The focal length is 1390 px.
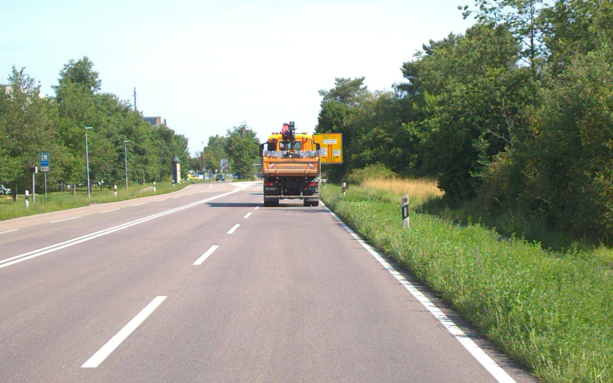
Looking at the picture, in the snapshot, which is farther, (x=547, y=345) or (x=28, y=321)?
(x=28, y=321)

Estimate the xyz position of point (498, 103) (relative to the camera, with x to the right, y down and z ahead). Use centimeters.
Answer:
(687, -315, 4979)

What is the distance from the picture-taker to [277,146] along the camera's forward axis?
60535 millimetres

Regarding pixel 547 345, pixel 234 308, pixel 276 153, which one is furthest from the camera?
pixel 276 153

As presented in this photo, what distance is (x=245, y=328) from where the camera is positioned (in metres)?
13.5

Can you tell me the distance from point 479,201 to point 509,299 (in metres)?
39.1

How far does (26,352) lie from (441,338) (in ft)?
12.4

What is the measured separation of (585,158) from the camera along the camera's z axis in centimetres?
3180

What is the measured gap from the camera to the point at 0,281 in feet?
62.3

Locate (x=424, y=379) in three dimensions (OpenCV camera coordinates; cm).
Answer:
(88, 138, 1030)

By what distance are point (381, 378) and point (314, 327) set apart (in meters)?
3.26

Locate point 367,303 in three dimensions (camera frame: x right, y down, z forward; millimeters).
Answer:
(699, 1279, 16052)

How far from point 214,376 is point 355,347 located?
6.32 ft

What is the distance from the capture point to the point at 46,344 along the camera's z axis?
12.3m

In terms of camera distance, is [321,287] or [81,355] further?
[321,287]

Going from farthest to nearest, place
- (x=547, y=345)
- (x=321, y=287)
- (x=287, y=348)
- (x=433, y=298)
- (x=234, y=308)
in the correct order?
(x=321, y=287)
(x=433, y=298)
(x=234, y=308)
(x=287, y=348)
(x=547, y=345)

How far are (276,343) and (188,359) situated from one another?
4.20 ft

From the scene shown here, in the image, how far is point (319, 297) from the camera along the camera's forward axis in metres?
17.1

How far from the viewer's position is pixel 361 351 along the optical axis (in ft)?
39.2

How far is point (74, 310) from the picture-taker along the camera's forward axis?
15.4 metres

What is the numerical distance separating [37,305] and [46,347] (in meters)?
3.89

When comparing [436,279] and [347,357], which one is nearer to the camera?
[347,357]

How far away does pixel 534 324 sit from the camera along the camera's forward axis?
38.6 ft
